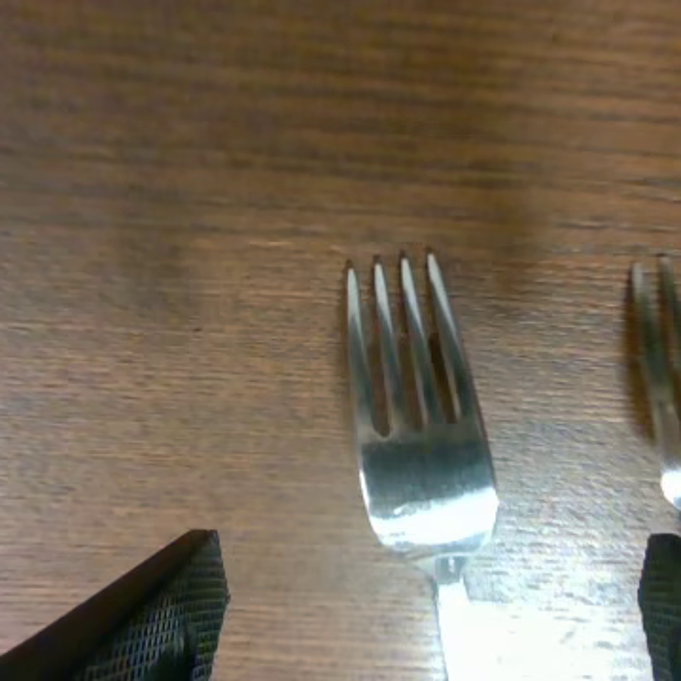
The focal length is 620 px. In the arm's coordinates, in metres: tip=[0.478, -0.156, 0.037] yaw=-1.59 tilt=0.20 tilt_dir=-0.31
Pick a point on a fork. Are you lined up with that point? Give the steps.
Fork: at (424, 462)
Going straight down, the gripper lands at: (417, 485)
Error right in the picture ≈ 0.002 m
Error up in the picture ≈ 0.005 m
Picture right, in the arm's axes = (cos(yaw), sin(yaw)) = (cos(-1.59), sin(-1.59)) = (-0.019, -1.000)
Picture up, in the arm's axes = (-sin(yaw), cos(yaw)) = (1.000, -0.019)
Move = error right · picture right + error up · picture up = 0.002 · (-0.019, -1.000) + 0.005 · (1.000, -0.019) = (0.005, -0.002) m
New position = tip + move = (0.478, -0.156) + (0.005, -0.002) = (0.483, -0.158) m
Length of the move = √(0.005² + (-0.002)²) = 0.005 m
Lined up (within 0.02 m)? 0.005 < 0.02, so yes
